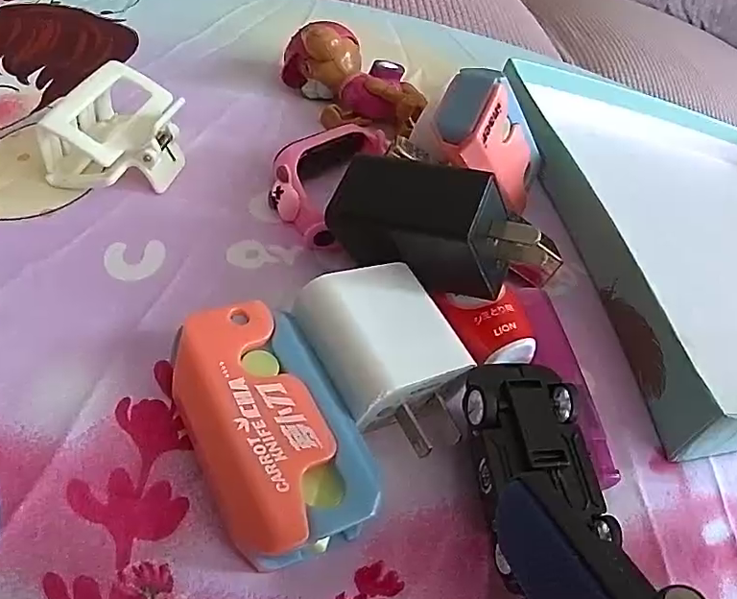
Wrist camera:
What is the distance between the black charger at (424,224) and the pink case at (482,128), measured point to point (cm)?
That's roughly 5.6 cm.
What's the depth to the black toy car at (530,430) (cm)?
The depth is 15.5 cm.
How much is the distance from the orange carrot knife at (280,430) to the black toy car at (530,430) (cm)?
Close to 6.8 cm.
the orange carrot knife at (280,430) vs the white charger at (386,344), which is further away
The white charger, it's more distant.
